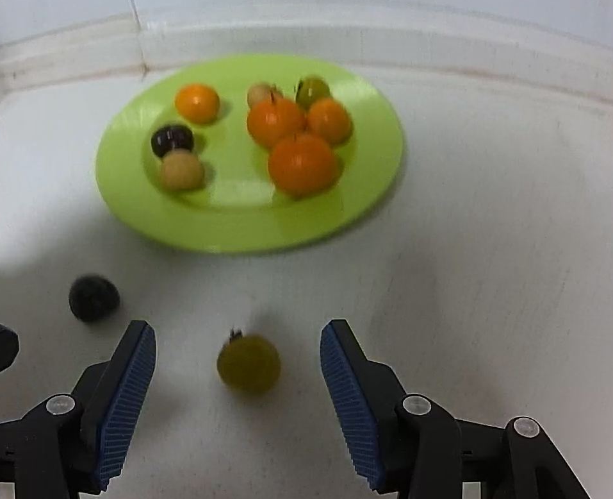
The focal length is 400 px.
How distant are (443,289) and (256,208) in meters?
0.12

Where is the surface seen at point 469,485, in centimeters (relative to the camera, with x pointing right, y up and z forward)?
(8.0, -10.8, 14.8)

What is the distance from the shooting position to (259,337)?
17.0 cm

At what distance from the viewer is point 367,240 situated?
9.03 inches

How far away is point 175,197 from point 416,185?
0.16 m

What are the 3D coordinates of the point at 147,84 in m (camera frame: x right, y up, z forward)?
(-0.152, 0.163, 0.341)

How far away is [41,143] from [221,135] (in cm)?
17.8

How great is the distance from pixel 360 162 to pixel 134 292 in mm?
159

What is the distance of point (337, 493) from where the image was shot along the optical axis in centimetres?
14.9

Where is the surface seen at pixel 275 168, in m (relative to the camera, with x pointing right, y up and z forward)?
(-0.017, 0.047, 0.224)

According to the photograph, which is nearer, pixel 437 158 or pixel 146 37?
pixel 437 158

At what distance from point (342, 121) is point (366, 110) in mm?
36

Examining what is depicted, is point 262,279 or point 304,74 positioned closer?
point 262,279

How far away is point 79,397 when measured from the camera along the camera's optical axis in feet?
0.25

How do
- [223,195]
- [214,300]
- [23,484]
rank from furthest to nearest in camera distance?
[223,195], [214,300], [23,484]

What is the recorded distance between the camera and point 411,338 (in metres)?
0.19

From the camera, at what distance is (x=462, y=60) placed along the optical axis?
1.113ft

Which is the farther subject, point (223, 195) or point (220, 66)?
point (220, 66)

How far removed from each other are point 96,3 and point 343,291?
14.47 inches

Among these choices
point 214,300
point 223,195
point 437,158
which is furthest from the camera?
point 437,158

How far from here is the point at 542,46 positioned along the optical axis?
31.6 centimetres

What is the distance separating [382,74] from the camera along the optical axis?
0.34 m

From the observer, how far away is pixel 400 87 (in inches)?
12.99
